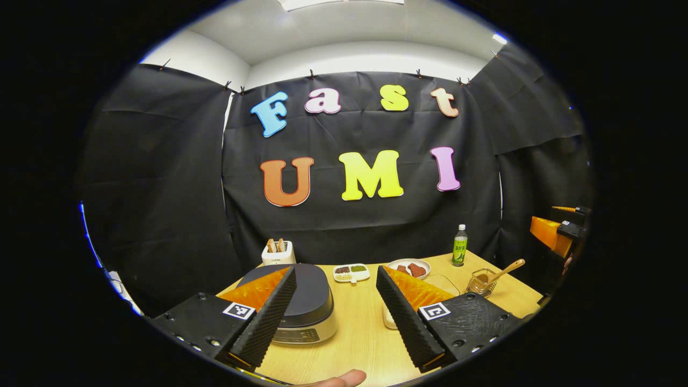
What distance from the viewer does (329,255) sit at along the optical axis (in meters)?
0.89

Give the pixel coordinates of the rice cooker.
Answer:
(303, 307)

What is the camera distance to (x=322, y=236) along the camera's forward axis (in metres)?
0.89

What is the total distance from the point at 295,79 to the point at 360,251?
1.37 m

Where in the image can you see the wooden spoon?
(513, 266)

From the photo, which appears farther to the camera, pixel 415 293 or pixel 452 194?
pixel 452 194

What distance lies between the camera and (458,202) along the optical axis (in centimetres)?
85.6

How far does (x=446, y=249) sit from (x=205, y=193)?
1.47 meters

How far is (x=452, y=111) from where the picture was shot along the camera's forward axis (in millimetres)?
856

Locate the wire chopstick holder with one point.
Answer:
(480, 283)

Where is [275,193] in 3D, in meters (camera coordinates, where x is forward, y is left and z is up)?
(0.897, 0.368, 0.018)

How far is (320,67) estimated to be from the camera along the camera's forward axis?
3.065 ft

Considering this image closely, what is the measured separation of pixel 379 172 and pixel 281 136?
0.62 m

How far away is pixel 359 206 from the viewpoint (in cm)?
90.3

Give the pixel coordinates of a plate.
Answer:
(409, 267)

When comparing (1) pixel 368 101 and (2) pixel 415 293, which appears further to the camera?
(1) pixel 368 101

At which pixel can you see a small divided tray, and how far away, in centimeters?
(351, 272), 67.1 centimeters

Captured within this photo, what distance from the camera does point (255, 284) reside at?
102 millimetres

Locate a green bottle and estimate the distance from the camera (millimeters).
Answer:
[459, 253], 547 millimeters

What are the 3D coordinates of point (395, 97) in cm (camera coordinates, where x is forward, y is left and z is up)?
(90.7, -35.2, 73.1)

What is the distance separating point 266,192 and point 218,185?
1.085ft

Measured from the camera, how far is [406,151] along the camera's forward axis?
909mm
